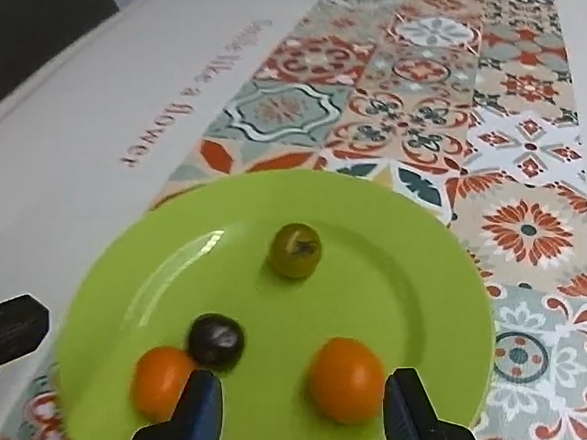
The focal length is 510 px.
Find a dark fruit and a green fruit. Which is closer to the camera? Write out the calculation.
Dark fruit: pixel (215, 341), depth ≈ 23.1 cm
Green fruit: pixel (294, 250), depth ≈ 26.3 cm
Comparison: 23.1 < 26.3
Closer to the camera: dark fruit
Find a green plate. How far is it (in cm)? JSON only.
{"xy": [428, 306], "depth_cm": 24.6}
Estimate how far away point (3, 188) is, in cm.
38.0
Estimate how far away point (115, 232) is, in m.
0.326
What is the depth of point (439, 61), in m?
0.442
